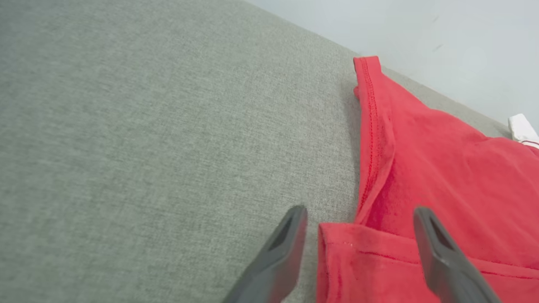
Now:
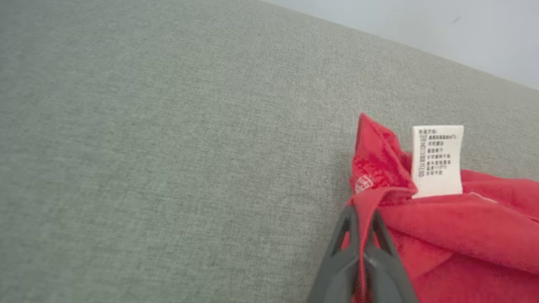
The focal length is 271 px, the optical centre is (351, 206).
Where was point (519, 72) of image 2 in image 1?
[483, 103]
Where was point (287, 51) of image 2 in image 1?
[284, 65]
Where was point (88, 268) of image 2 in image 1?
[82, 288]
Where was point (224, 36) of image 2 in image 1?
[221, 42]
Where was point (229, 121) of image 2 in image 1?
[231, 135]
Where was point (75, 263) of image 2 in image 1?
[66, 282]
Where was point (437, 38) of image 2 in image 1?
[415, 63]
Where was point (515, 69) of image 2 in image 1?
[481, 100]
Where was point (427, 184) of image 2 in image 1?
hidden
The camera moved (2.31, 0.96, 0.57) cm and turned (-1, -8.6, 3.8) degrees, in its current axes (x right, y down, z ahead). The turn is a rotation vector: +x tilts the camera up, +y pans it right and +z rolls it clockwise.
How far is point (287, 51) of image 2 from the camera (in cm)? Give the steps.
Same point in image 1: (284, 65)
Lens distortion: small
With the camera's turn undone = (284, 65) rotated by (1, 8.6, -3.8) degrees = (316, 66)
Shift in x = 316 − 287 = 29 px
Pixels from centre = 316 − 351 = -35 px
Depth = (focal length × move right − pixels from centre × move ahead) / shift = (271 × 2.31 − (-35) × 0.57) / 29 = (626.01 − (-19.95)) / 29 = 645.96 / 29 = 22.3 cm
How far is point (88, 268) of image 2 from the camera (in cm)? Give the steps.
Same point in image 1: (82, 288)
Lens distortion: too large to triangulate
Depth by eye ≈ 10.2 cm
